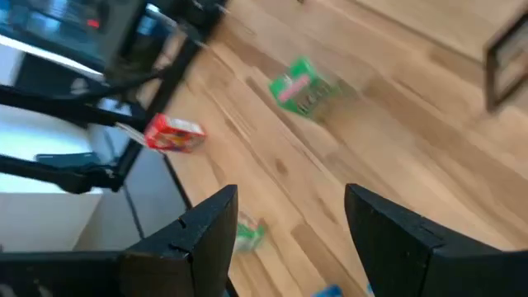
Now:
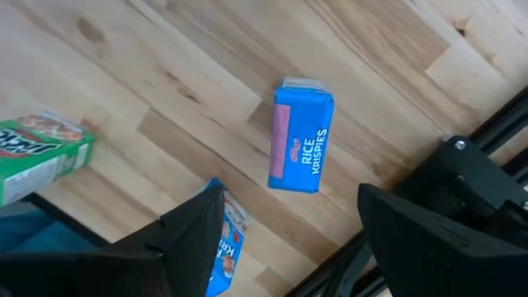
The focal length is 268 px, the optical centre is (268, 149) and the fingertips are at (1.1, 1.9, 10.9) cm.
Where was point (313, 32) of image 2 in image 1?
[429, 185]
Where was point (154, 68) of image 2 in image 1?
[311, 195]
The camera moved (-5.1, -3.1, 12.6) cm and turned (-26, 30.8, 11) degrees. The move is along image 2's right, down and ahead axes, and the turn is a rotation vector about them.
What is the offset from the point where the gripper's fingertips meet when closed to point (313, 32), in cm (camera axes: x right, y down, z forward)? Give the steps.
In image 1: (429, 185)
Lens distortion: small
Corrected for the turn = (429, 185) rotated by (26, -30.8, -11) degrees = (264, 46)
Shift in x = 264 − 313 = -49 px
Pixels from centre = 264 − 268 = -4 px
Depth = (focal length × move right − pixels from centre × move ahead) / shift = (268 × (-5.1) − (-4) × 12.6) / (-49) = (-1366.8 − (-50.4)) / (-49) = -1316.4 / (-49) = 26.9 cm
Right of the camera = (x − centre x) × depth / focal length = (313 − 268) × 26.9 / 268 = 4.5 cm
Down from the camera = (y − centre y) × depth / focal length = (32 − 149) × 26.9 / 268 = -11.7 cm
Offset = (right, down, depth) − fingertips = (4.5, -11.7, 26.9) − (1.1, 1.9, 10.9) = (3.4, -13.6, 16.0) cm
Would the fingertips close on that exact spot? no
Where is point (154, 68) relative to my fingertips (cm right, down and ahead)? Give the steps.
In image 1: (311, 195)
Lens distortion: small
Corrected for the turn = (311, 195) rotated by (26, -30.8, -11) degrees = (155, 73)
Shift in y = 73 − 68 = 5 px, too small to triangulate
Depth ≈ 30.8 cm
Right of the camera = (x − centre x) × depth / focal length = (154 − 268) × 30.8 / 268 = -13.1 cm
Down from the camera = (y − centre y) × depth / focal length = (68 − 149) × 30.8 / 268 = -9.3 cm
Offset = (right, down, depth) − fingertips = (-13.1, -9.3, 30.8) − (1.1, 1.9, 10.9) = (-14.2, -11.2, 19.9) cm
Would the fingertips close on that exact spot? no
